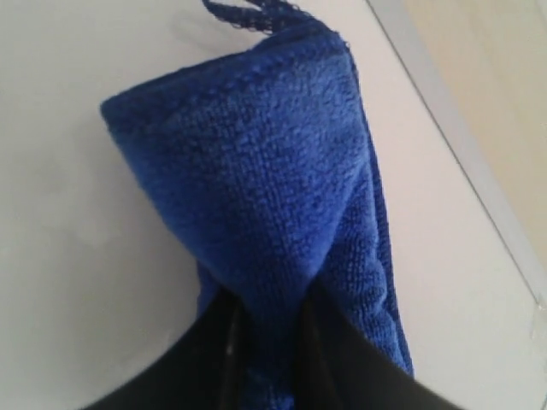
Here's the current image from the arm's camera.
Relative to the camera, the blue cloth at 266,189 sits at a depth of 8.6 cm.
Relative to the camera, pixel 333,244 sits at a depth of 10.4 cm.
Seen from the camera, pixel 128,206 lies at a depth of 12.0 cm.
The depth of pixel 125,73 is 11.9 cm.
Along the camera's viewing axis, pixel 528,121 is 23.4 cm out.
The camera's distance to pixel 271,225 comes out to 8.8 cm.
